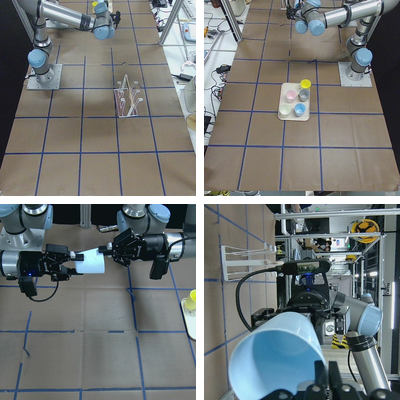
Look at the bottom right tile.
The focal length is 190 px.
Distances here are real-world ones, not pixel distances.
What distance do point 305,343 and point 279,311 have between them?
0.063 m

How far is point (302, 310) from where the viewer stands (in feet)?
0.923

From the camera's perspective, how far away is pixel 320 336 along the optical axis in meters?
0.203

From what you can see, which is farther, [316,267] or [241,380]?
[316,267]

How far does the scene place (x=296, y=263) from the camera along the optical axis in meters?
0.318

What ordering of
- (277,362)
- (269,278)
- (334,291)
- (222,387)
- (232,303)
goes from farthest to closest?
(269,278) > (232,303) > (222,387) > (334,291) > (277,362)

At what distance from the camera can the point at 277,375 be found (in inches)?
7.97

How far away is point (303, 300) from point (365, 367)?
0.354m

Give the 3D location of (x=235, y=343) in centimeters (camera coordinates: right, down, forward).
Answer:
(-28.2, 17.6, 82.2)

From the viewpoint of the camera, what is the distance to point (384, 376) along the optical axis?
0.540 meters

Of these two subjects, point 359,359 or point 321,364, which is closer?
point 321,364

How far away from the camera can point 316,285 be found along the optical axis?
33.7 cm

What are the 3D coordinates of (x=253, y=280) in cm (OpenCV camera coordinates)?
(-25.4, -11.2, 100.6)

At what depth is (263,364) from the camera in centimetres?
20.1

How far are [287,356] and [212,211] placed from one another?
2.121 feet

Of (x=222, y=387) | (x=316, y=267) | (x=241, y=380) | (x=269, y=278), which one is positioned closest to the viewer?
(x=241, y=380)

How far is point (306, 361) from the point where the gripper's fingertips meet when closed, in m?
0.063

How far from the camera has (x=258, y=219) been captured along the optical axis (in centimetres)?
106.5

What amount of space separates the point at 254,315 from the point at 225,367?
1.911ft

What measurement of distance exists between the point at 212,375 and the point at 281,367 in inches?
22.43

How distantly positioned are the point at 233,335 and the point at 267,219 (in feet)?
2.581

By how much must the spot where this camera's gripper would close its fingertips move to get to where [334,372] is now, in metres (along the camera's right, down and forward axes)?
(0.001, -0.008, -0.025)

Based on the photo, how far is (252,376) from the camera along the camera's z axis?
0.183m

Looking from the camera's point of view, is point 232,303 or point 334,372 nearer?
point 334,372

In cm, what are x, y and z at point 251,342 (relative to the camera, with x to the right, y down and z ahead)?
(-4.9, 4.0, 18.8)

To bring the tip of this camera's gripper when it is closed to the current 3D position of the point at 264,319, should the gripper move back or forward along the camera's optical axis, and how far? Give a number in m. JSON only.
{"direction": "forward", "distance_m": 0.101}

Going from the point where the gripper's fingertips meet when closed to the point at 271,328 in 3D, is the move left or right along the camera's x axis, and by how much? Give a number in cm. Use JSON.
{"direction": "left", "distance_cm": 4.8}
